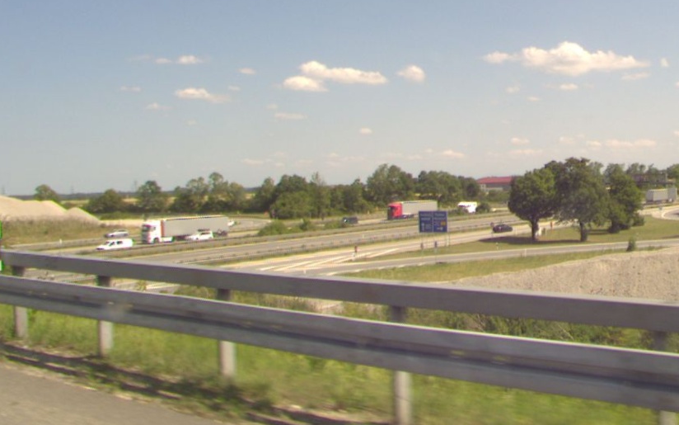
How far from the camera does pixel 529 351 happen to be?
34.5 metres

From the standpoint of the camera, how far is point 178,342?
29.0 ft

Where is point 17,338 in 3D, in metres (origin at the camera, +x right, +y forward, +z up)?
(-3.53, 10.35, -1.37)

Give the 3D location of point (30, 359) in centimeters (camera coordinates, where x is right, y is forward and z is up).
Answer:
(-299, 910, -141)

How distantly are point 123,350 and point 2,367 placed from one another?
1.03 meters

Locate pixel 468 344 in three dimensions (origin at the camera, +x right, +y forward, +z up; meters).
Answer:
(5.85, 36.04, -5.68)

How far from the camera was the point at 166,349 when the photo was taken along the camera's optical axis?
8729 millimetres

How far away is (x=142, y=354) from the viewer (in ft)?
28.5

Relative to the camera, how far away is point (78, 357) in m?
9.03

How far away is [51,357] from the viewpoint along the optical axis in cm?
915

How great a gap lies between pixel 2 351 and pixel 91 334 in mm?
836

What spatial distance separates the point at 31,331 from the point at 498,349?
2731cm

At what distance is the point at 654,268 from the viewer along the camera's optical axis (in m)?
38.5

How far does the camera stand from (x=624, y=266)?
40.0 metres

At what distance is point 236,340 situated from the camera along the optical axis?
6646 millimetres
